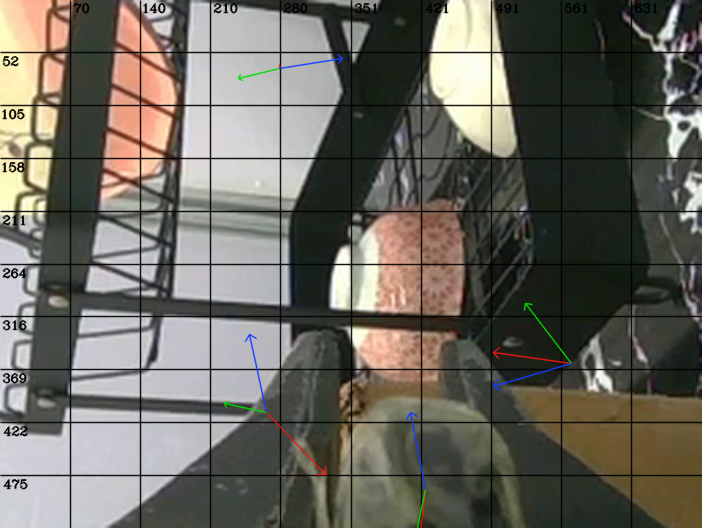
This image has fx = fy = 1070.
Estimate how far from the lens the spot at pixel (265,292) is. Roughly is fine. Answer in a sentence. The spot at pixel (265,292) lies at roughly 0.97m from the camera.
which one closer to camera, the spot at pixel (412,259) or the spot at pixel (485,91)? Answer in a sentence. The nearer to the camera, of the spot at pixel (412,259) and the spot at pixel (485,91), is the spot at pixel (485,91).
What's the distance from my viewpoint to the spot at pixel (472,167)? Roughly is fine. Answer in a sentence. The distance between the lens and the spot at pixel (472,167) is 0.67m.
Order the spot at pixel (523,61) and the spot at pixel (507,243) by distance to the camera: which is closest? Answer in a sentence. Out of the spot at pixel (523,61) and the spot at pixel (507,243), closest to the camera is the spot at pixel (523,61).
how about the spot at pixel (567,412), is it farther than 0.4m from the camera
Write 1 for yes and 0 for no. 0
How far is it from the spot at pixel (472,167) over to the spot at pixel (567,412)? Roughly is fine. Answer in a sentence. Measured point to point, the spot at pixel (472,167) and the spot at pixel (567,412) are 0.47m apart.
